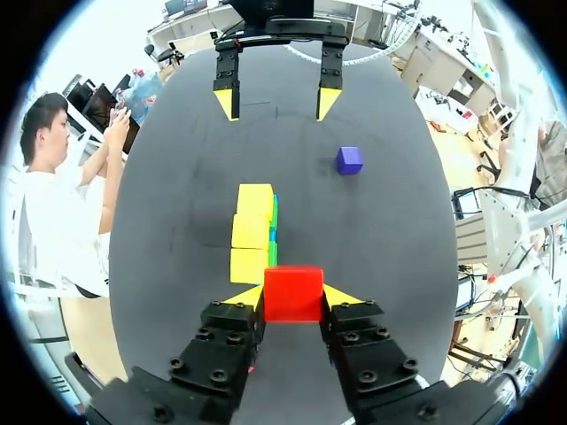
Compare the surface at x=199, y=312 with the surface at x=144, y=214: which one is closer to the camera?
Closer: the surface at x=199, y=312
How far is the red cube at x=292, y=293 from where the picture was taken (cm)?
9.4 cm or so.
What's the range from the camera to the surface at x=220, y=142 (cm)?
Around 28.7 cm.
How far away from the viewer does the surface at x=253, y=122 sit (cm)?
Estimated at 29.8 cm.
Say how far the surface at x=144, y=214 is from the red cube at x=292, y=293. Answer in cm.
I'd say 31.0 cm.
Let me know whether the surface at x=182, y=121 is farther from the camera than 80 cm.
No.
